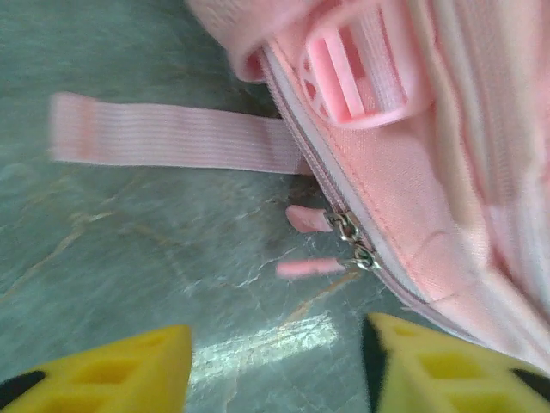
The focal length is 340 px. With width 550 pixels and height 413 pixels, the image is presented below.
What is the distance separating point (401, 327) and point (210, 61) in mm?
130

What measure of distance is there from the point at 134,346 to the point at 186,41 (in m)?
0.125

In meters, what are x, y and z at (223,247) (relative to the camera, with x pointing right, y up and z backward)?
(-0.022, -0.018, -0.155)

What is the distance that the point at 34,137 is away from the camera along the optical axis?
0.128 meters

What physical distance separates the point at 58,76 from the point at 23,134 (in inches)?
1.03

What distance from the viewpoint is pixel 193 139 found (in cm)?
14.8

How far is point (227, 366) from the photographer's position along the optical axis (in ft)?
0.518

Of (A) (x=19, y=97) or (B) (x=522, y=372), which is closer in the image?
(B) (x=522, y=372)

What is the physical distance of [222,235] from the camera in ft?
0.506

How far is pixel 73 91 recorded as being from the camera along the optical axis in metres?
0.132

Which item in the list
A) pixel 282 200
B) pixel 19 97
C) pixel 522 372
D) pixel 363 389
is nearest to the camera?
pixel 522 372

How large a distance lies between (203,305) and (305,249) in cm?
5.6

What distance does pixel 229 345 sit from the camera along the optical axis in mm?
158

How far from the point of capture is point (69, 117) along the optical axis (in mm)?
132

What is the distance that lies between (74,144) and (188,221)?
5.4 cm

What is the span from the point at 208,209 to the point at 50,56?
85mm

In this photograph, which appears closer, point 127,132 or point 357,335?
point 127,132

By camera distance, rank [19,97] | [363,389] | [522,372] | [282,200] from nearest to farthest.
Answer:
1. [522,372]
2. [19,97]
3. [282,200]
4. [363,389]

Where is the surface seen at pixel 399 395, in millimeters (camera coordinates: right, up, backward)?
(25, -37, -66)

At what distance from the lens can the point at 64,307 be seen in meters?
0.134

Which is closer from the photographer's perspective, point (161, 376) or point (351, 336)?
point (161, 376)

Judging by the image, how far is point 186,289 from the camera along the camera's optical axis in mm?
150

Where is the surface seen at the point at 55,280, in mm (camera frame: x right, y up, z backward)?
(-85, -29, -133)
